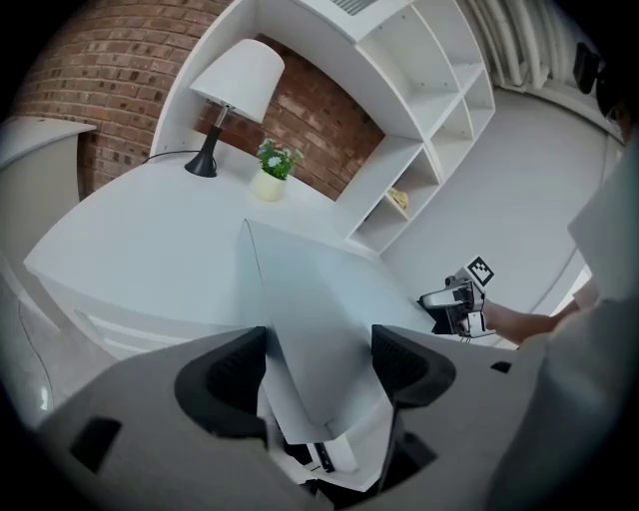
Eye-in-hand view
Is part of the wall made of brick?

Yes

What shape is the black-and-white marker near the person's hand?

Square

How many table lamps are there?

One

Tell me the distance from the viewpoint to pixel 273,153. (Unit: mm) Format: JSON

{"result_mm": 381}

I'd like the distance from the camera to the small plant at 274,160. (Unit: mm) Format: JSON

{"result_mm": 372}

